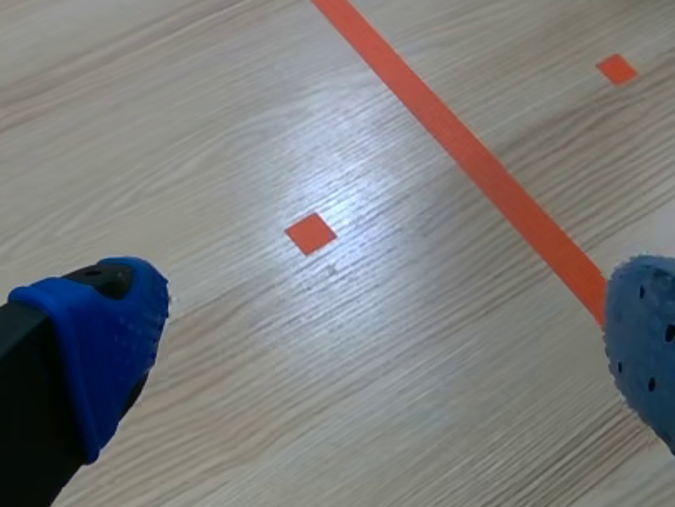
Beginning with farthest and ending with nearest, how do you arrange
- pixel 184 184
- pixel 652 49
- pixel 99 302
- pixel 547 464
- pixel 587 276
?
pixel 652 49 → pixel 184 184 → pixel 587 276 → pixel 547 464 → pixel 99 302

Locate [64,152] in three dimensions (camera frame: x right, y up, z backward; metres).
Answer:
(-0.154, 0.057, -0.368)

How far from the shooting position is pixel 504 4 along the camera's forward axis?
16.53 inches

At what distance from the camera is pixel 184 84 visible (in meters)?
0.39

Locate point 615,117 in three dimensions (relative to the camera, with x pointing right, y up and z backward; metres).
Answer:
(0.160, 0.078, -0.376)

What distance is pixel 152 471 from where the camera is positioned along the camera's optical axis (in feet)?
0.94

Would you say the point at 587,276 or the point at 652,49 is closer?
the point at 587,276

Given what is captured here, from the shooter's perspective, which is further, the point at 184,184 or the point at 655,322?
the point at 184,184

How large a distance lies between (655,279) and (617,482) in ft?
0.70

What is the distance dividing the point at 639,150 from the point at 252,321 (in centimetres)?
23.3

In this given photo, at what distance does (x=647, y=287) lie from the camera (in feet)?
0.35

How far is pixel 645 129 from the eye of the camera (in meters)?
0.37

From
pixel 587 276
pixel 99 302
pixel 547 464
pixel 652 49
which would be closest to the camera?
pixel 99 302

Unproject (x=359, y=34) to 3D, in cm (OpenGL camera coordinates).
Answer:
(1.3, 13.6, -40.8)

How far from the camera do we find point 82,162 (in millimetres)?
365

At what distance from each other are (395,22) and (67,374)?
1.204 ft

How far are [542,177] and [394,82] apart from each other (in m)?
0.10

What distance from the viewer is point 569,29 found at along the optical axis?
409 millimetres

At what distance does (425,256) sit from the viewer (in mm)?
335

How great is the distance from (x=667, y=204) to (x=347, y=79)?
192 mm

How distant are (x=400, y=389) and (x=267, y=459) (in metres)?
0.07

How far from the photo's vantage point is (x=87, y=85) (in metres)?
0.39

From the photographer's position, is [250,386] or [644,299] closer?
[644,299]
